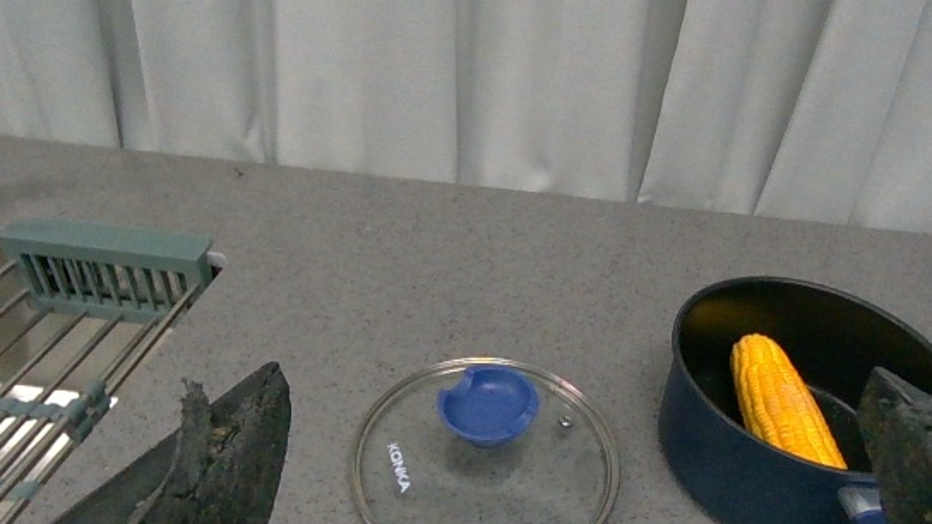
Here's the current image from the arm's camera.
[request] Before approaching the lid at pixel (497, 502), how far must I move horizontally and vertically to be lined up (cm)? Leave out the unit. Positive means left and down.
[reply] (1.5, 26.4)
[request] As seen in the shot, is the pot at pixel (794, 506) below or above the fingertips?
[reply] below
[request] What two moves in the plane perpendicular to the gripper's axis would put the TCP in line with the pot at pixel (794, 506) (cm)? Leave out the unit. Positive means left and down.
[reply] (-14.5, 22.9)
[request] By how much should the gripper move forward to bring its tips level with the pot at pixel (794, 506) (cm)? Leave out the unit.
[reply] 17.3
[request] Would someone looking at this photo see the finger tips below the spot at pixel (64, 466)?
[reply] no
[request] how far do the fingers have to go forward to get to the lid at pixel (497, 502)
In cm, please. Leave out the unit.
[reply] 20.6
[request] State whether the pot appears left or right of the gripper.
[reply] right
